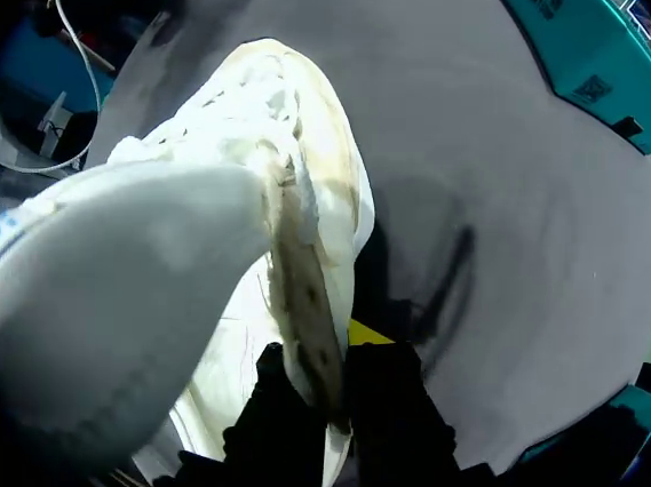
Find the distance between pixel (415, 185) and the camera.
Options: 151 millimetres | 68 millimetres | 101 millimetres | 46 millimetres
151 millimetres
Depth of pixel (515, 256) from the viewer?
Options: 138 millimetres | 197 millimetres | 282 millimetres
138 millimetres
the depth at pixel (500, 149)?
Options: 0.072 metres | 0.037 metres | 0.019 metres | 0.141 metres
0.141 metres
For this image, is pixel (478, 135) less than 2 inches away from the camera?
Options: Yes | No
No
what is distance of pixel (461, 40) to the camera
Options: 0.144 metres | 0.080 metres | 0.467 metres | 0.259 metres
0.144 metres
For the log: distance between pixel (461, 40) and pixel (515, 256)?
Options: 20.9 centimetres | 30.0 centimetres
20.9 centimetres
